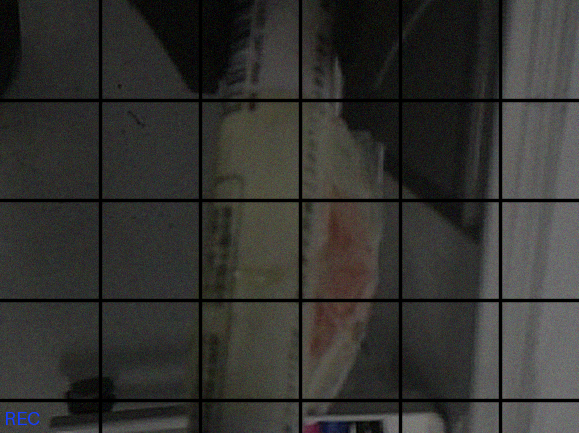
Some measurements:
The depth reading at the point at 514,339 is 27 cm.
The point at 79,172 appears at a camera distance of 107 cm.
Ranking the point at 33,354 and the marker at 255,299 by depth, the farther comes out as the point at 33,354.
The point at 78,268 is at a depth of 111 cm.
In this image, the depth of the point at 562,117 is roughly 24 cm.
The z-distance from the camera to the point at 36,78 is 102 cm.
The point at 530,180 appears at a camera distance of 25 cm.
